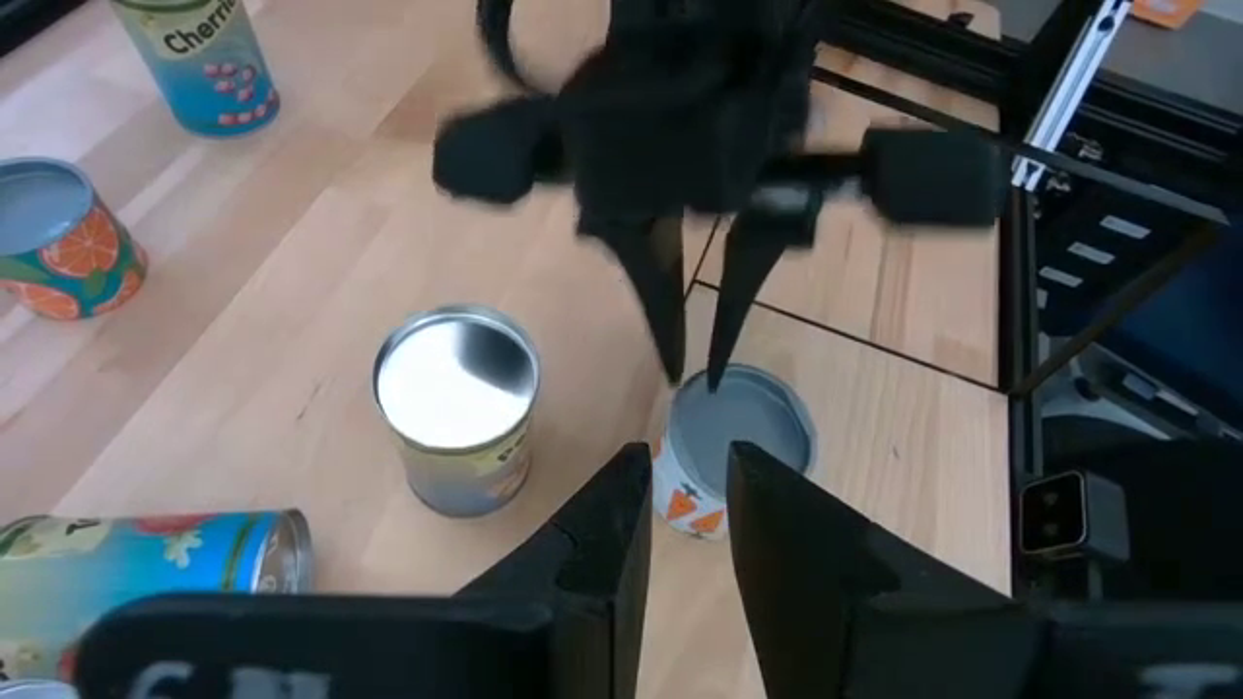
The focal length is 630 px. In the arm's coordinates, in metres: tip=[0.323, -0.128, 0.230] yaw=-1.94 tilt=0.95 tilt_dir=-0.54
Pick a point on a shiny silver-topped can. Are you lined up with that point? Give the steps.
Shiny silver-topped can: at (457, 385)
Spot straight below the gripper: (537, 658)
Error right in the image ~ -0.051 m
Error up in the image ~ 0.088 m
Image right, in the arm's axes = (cos(yaw), sin(yaw)) = (cos(-1.94), sin(-1.94)) = (-0.361, -0.933)
Image up, in the arm's axes = (-sin(yaw), cos(yaw)) = (0.933, -0.361)
Move = error right * image right + error up * image up = -0.051 * (-0.361, -0.933) + 0.088 * (0.933, -0.361) = (0.101, 0.016) m
New position = tip + move = (0.323, -0.128) + (0.101, 0.016) = (0.424, -0.112) m
Length of the move = sqrt(0.101**2 + 0.016**2) = 0.102 m
Lined up (within 0.02 m)? 0.102 >= 0.02, so no
